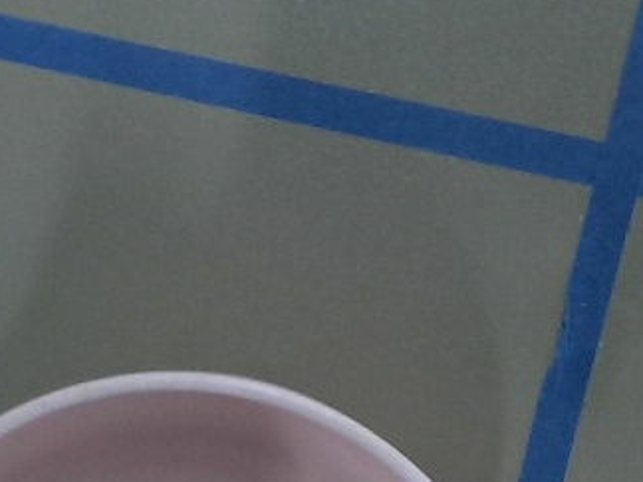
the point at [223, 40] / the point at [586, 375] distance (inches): 4.4
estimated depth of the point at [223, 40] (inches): 8.1
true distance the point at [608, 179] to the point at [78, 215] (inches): 4.7
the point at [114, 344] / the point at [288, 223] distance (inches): 1.9
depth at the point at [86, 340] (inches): 8.3
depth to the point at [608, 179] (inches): 8.2
